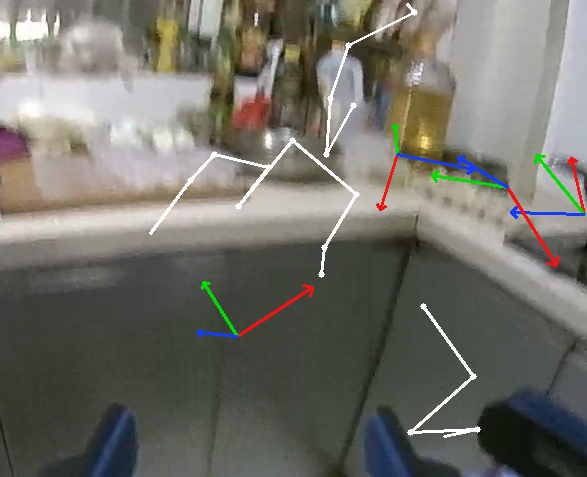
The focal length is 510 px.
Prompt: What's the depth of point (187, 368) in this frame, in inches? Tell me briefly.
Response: Judging by eye, point (187, 368) is 30.2in from the camera.

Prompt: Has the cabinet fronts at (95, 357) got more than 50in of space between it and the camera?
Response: No.

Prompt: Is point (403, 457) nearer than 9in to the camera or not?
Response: Yes.

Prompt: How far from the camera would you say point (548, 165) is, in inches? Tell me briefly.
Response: Measured from the camera, point (548, 165) is 47.0in away.

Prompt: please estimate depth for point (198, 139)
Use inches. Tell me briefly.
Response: From the viewpoint of this photo, point (198, 139) is 35.2in away.

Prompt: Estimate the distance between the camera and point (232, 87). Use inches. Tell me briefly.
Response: The distance between the lens and point (232, 87) is 45.5in.

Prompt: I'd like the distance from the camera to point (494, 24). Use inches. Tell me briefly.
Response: Point (494, 24) appears at a camera distance of 46.0in.

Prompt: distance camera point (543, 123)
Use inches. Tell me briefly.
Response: The range from the camera to point (543, 123) is 45.7in.

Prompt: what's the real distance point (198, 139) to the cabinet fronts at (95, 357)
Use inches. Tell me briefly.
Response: From point (198, 139) to the cabinet fronts at (95, 357) it is 17.0in.

